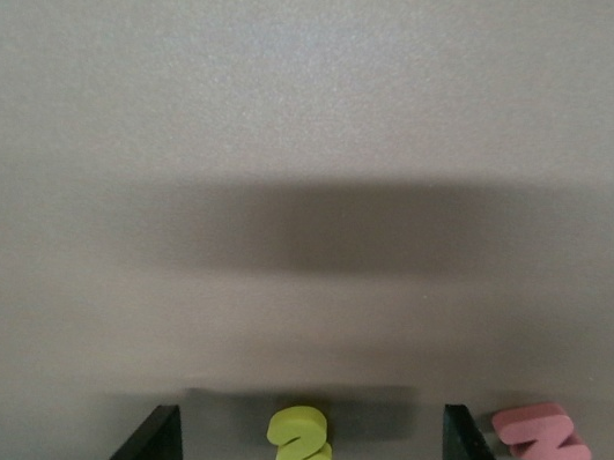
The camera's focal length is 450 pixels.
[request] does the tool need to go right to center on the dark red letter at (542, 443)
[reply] yes
